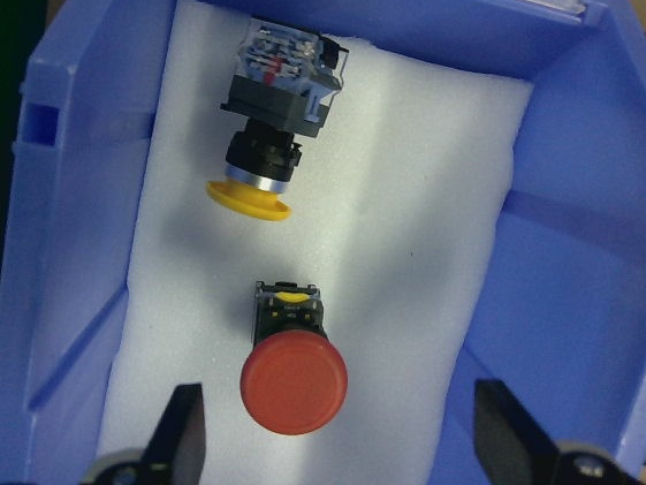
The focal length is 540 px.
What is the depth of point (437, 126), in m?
0.255
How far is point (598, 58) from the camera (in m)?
0.216
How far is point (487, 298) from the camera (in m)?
0.263
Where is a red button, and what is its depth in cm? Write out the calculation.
Pixel: (293, 376)
Opposite edges: (248, 359), (340, 405)
Apparent span = √((340 − 248)² + (405 − 359)²) = 103 px
Actual span ≈ 3.7 cm
Distance from the camera = focal length × actual span / apparent span = 540 × 3.7 / 103 = 19.4 cm
